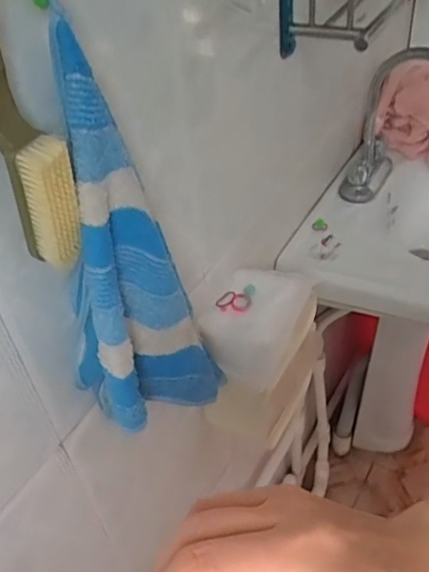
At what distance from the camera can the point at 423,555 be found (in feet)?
0.726

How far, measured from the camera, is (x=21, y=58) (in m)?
0.445

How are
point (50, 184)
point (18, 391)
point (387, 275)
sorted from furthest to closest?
point (387, 275)
point (18, 391)
point (50, 184)

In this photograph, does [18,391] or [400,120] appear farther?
[400,120]

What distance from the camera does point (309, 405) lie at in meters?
1.405

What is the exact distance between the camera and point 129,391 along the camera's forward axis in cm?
50.8

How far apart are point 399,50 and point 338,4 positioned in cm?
22.9

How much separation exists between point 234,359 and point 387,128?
0.683 m

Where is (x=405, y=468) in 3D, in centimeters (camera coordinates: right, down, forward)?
(51.4, 49.2, 153.3)

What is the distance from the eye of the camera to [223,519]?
193 mm

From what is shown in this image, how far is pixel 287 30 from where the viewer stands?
78.2 cm

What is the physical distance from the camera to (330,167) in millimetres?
1238

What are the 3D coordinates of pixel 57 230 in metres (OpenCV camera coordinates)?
(-0.119, -0.041, 0.449)

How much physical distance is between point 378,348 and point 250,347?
0.786 meters

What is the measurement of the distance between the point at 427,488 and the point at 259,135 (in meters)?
0.962

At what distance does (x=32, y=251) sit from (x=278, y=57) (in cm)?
51.5

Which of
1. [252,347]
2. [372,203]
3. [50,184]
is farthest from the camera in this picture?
[372,203]

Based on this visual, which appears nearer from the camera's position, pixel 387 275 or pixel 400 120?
pixel 387 275

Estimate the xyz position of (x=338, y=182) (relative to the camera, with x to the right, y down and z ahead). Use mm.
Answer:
(237, -194, 1162)

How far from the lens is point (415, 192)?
1207 mm

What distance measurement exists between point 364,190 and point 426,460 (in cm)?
82.8

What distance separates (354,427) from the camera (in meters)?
1.554
